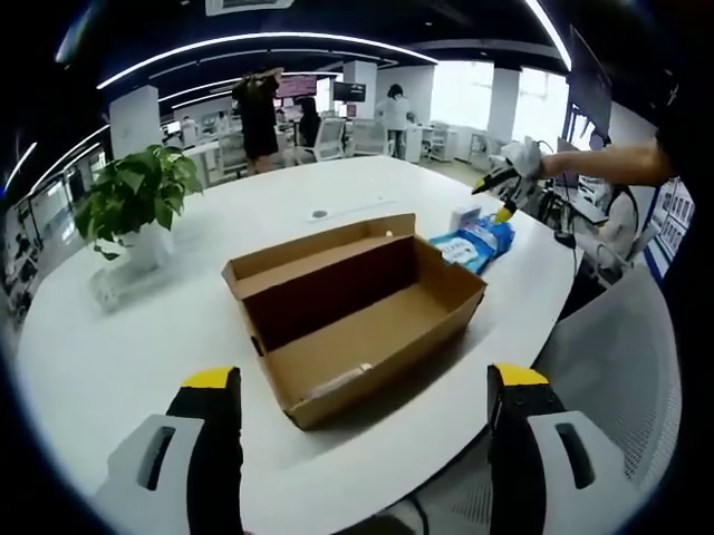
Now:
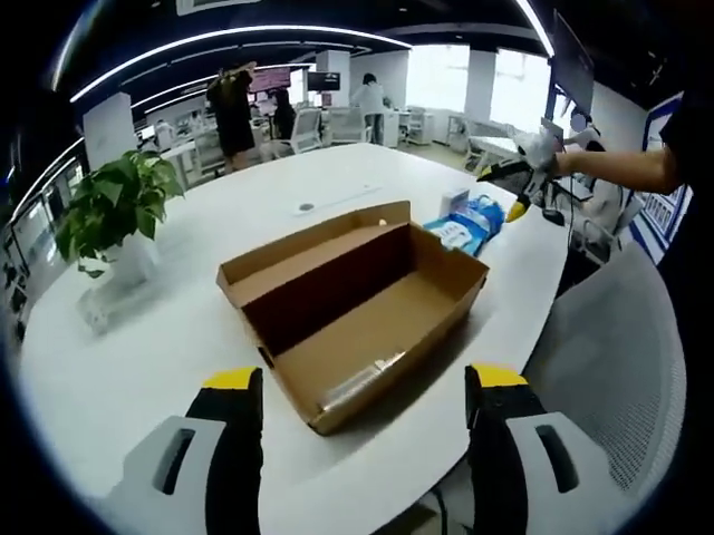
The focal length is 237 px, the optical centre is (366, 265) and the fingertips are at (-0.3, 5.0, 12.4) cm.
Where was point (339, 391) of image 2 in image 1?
[323, 389]
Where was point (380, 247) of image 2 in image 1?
[383, 257]
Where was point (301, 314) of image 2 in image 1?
[299, 313]
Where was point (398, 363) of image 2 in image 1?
[380, 368]
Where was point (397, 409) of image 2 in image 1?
[384, 412]
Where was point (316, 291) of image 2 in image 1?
[315, 292]
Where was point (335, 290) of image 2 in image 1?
[334, 293]
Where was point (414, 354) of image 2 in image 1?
[399, 361]
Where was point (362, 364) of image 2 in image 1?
[350, 366]
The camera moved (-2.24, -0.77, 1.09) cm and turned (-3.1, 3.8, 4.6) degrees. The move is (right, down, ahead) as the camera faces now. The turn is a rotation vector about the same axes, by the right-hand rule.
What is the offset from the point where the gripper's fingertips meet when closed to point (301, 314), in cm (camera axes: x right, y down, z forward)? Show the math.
Match in image 1: (299, 313)
Lens distortion: small
Corrected for the turn = (299, 313) rotated by (3.1, -3.8, -4.6) degrees = (286, 307)
Disparity in x = 286 - 301 = -15 px
Pixels from centre = 286 - 366 = -80 px
Depth = (focal length * move right - pixels from centre * move ahead) / disparity = (237 * (-2.24) - (-80) * 1.09) / (-15) = (-530.88 - (-87.2)) / (-15) = -443.68 / (-15) = 29.6 cm
Right of the camera ≈ -8.4 cm
Down from the camera ≈ 6.5 cm
Offset = (right, down, depth) - fingertips = (-8.4, 6.5, 29.6) - (-0.3, 5.0, 12.4) = (-8.1, 1.5, 17.2) cm
Between the fingers? no
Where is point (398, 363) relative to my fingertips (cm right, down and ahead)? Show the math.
Match in image 1: (380, 368)
Lens distortion: small
Corrected for the turn = (380, 368) rotated by (3.1, -3.8, -4.6) degrees = (372, 352)
Disparity in x = 372 - 398 = -26 px
Pixels from centre = 372 - 366 = 6 px
Depth = (focal length * move right - pixels from centre * move ahead) / disparity = (237 * (-2.24) - 6 * 1.09) / (-26) = (-530.88 - 6.54) / (-26) = -537.42 / (-26) = 20.7 cm
Right of the camera ≈ 3.1 cm
Down from the camera ≈ 9.3 cm
Offset = (right, down, depth) - fingertips = (3.1, 9.3, 20.7) - (-0.3, 5.0, 12.4) = (3.4, 4.3, 8.3) cm
Between the fingers? no
